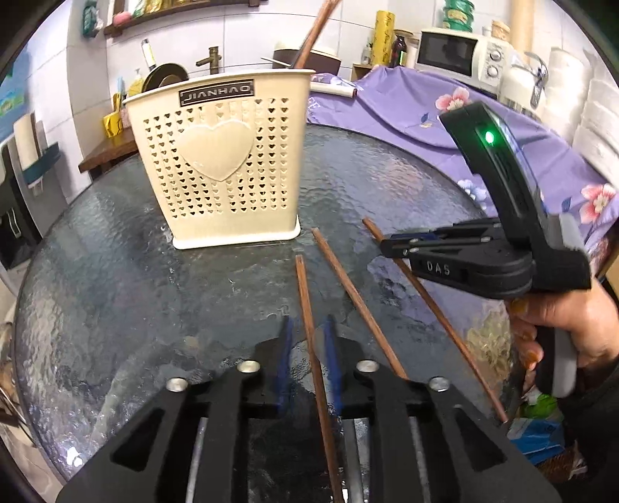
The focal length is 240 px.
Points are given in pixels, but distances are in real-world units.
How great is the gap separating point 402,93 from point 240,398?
3.473ft

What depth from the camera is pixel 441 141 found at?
59.7 cm

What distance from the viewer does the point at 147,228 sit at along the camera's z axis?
9.47 inches

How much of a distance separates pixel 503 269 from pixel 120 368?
25.7 cm

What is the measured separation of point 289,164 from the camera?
17.6 centimetres

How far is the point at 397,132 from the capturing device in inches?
26.12

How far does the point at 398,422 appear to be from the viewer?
0.05 meters

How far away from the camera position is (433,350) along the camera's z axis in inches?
6.26

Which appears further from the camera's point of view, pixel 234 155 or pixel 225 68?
pixel 225 68

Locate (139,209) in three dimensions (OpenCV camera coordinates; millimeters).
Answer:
(-241, -72, 268)

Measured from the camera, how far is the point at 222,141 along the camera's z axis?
0.488ft

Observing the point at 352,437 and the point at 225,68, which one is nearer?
the point at 352,437

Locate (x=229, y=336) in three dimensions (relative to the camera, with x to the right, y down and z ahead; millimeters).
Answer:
(-58, 56, 162)

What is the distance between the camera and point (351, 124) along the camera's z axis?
702mm

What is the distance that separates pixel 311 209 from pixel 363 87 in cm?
79.0

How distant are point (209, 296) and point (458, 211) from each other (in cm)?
34.5

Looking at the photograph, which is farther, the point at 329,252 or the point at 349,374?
the point at 329,252
